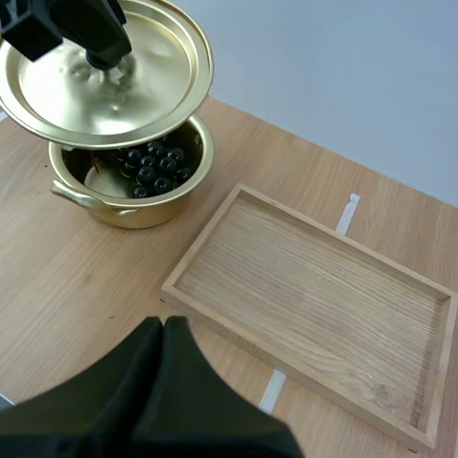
Query: how long the wooden tray in real life
I need it in centimeters.
Result: It's about 26.0 cm long.
Query: Which is at less depth: the lid or the wooden tray?
Result: The lid is the nearer one.
Query: camera to the pot at (111, 186) distance pls
I need it in centimeters.
Result: 42.0 cm.
Query: Could you work out the distance between the pot at (111, 186) and the wooden tray at (354, 324) (centimeters)?
Result: About 29.6 cm apart.
